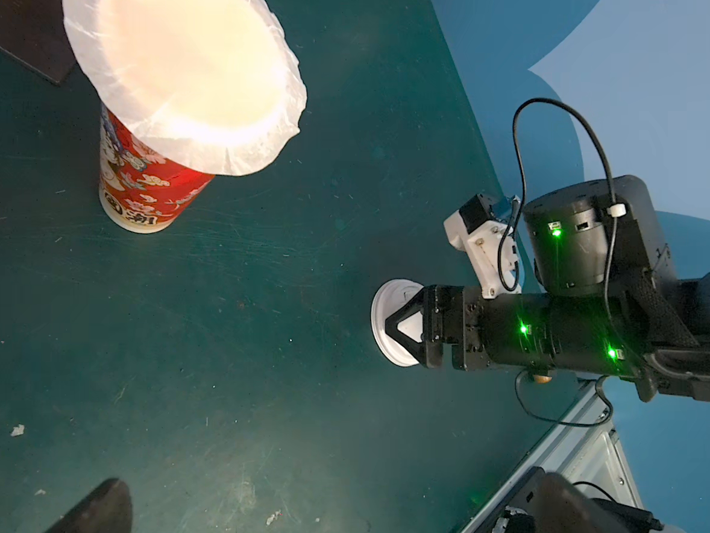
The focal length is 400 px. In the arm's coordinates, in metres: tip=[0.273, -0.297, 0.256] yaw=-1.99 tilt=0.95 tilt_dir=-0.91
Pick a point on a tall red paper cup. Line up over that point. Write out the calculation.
Tall red paper cup: at (145, 187)
Where the gripper would land: (144, 425)
Offset right in the picture ~ -0.033 m
Offset up in the picture ~ 0.125 m
Picture right, in the arm's axes = (cos(yaw), sin(yaw)) = (cos(-1.99), sin(-1.99)) = (-0.407, -0.913)
Picture up, in the arm's axes = (-sin(yaw), cos(yaw)) = (0.913, -0.407)
Move = offset right * picture right + offset up * picture up = -0.033 * (-0.407, -0.913) + 0.125 * (0.913, -0.407) = (0.128, -0.021) m
Target = tip + move = (0.273, -0.297) + (0.128, -0.021) = (0.401, -0.318) m
Length of the move = sqrt(0.128**2 + (-0.021)**2) = 0.130 m
Already lined up (within 0.02 m)? 0.130 >= 0.02, so no
